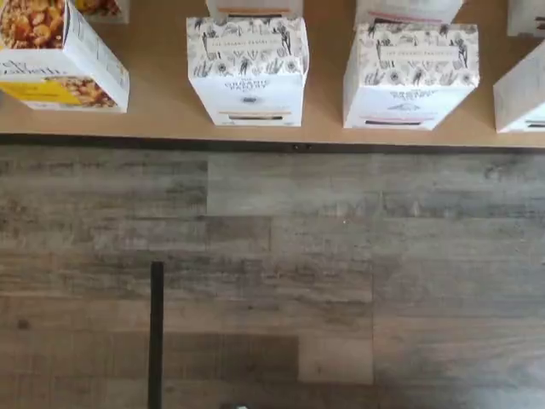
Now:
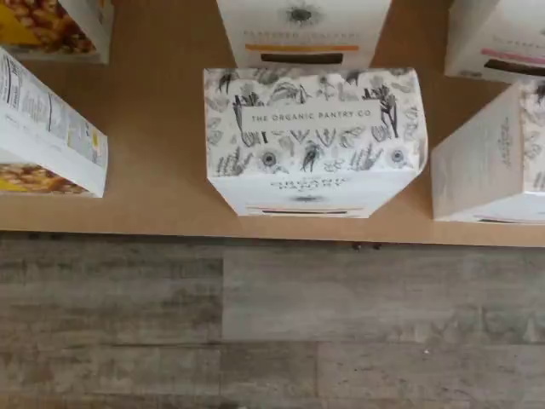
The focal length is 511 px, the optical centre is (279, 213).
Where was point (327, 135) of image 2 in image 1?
[253, 53]
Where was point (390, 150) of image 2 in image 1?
[287, 62]
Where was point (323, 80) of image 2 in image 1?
[251, 23]
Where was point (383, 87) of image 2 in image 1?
[283, 26]
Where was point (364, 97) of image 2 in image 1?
[272, 32]
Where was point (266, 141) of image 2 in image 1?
[220, 57]
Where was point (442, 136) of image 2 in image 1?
hidden
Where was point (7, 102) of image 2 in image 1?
[77, 37]
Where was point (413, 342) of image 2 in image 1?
[335, 216]
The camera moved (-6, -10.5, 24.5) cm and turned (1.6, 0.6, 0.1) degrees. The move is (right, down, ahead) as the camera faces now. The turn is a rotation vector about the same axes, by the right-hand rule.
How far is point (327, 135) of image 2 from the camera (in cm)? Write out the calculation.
Same point in image 1: (253, 53)
Lens distortion: small
With the camera's turn undone = (253, 53) rotated by (-1.6, -0.6, -0.1) degrees = (248, 68)
Shift in x = 248 - 327 = -79 px
Pixels from centre = 248 - 279 = -31 px
Depth = (focal length * move right - pixels from centre * move ahead) / shift = (511 * (-6) - (-31) * 24.5) / (-79) = (-3066 - (-759.5)) / (-79) = -2306.5 / (-79) = 29.2 cm
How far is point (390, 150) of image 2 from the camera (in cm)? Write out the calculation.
Same point in image 1: (287, 62)
Lens distortion: small
With the camera's turn undone = (287, 62) rotated by (-1.6, -0.6, -0.1) degrees = (281, 77)
Shift in x = 281 - 390 = -109 px
Pixels from centre = 281 - 279 = 2 px
Depth = (focal length * move right - pixels from centre * move ahead) / shift = (511 * (-6) - 2 * 24.5) / (-109) = (-3066 - 49) / (-109) = -3115 / (-109) = 28.6 cm
